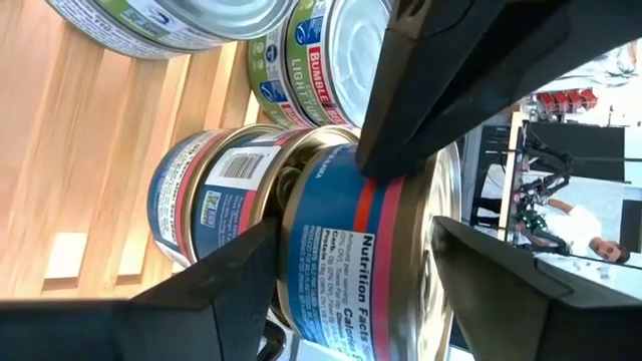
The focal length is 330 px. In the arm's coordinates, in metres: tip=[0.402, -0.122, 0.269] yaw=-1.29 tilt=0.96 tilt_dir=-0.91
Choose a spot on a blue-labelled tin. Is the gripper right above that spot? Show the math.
Blue-labelled tin: pixel (202, 202)
Spot straight below the gripper: (181, 210)
Error right in the picture ≈ -0.018 m, ignoring height (the point only appears right of the landing spot because of the viewpoint)
Error up in the picture ≈ 0.009 m
Picture right, in the arm's axes = (cos(yaw), sin(yaw)) = (cos(-1.29), sin(-1.29)) = (0.277, -0.961)
Picture up, in the arm's axes = (-sin(yaw), cos(yaw)) = (0.961, 0.277)
Move = error right × picture right + error up × picture up = -0.018 × (0.277, -0.961) + 0.009 × (0.961, 0.277) = (0.004, 0.020) m
New position = tip + move = (0.402, -0.122) + (0.004, 0.020) = (0.406, -0.102) m
Length of the move = √(0.004² + 0.020²) = 0.02040 m
Lined up (within 0.02 m)? 0.02040 ≥ 0.02, so no
